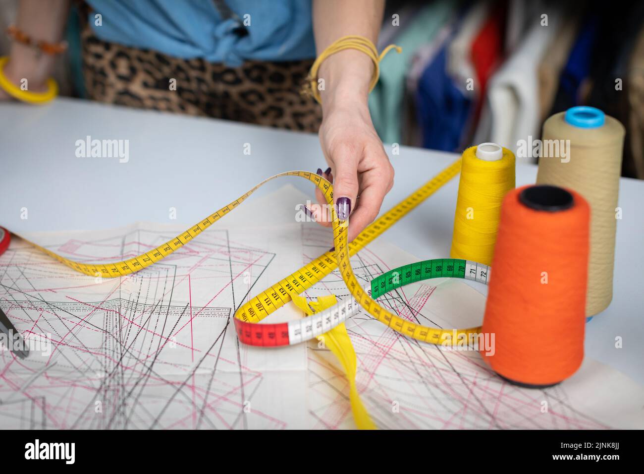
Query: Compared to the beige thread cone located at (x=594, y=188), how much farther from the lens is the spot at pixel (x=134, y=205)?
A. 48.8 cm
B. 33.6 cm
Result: B
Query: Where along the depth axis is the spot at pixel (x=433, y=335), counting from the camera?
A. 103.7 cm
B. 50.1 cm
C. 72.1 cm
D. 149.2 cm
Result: A
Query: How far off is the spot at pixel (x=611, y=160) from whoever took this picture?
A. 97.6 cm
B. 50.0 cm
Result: A
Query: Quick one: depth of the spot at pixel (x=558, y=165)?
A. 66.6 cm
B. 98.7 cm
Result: B
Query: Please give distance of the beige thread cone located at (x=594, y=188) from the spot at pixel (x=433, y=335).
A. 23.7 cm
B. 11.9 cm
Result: A
